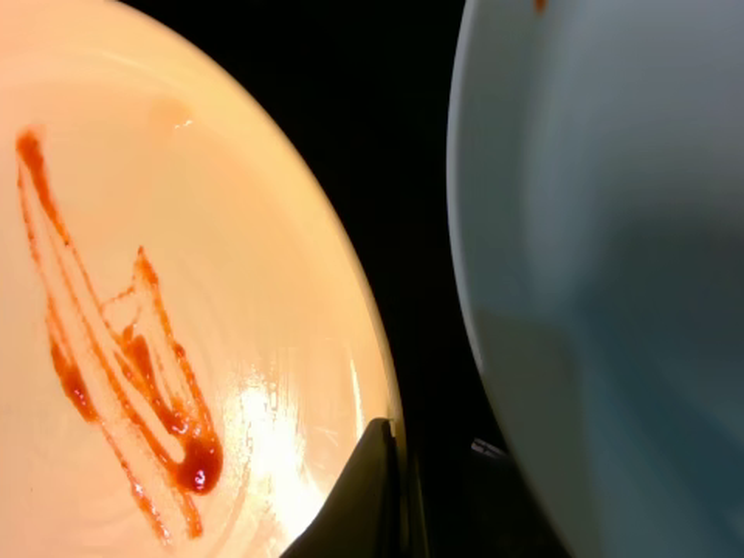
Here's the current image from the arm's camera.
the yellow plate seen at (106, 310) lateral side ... Left.
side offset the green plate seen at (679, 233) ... Right: 4 centimetres.
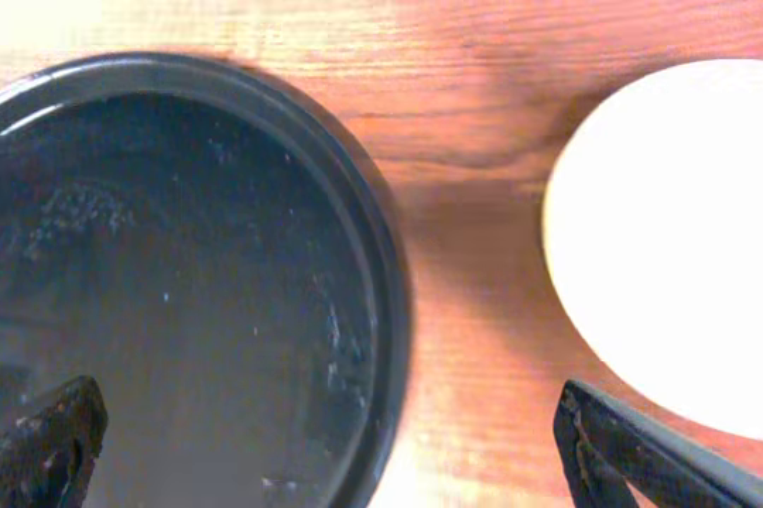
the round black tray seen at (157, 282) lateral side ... Left.
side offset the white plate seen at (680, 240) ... Right: 19 centimetres.
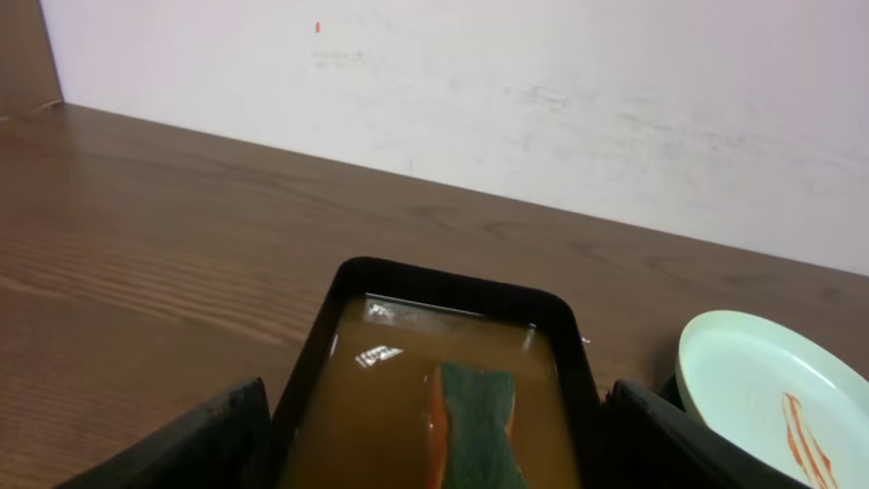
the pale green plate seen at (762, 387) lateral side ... Right.
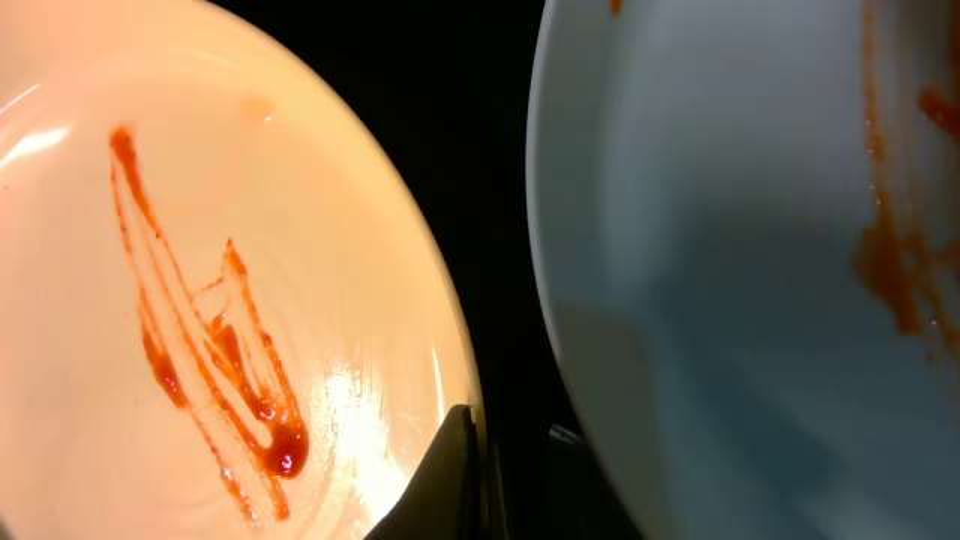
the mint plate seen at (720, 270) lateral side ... Right.
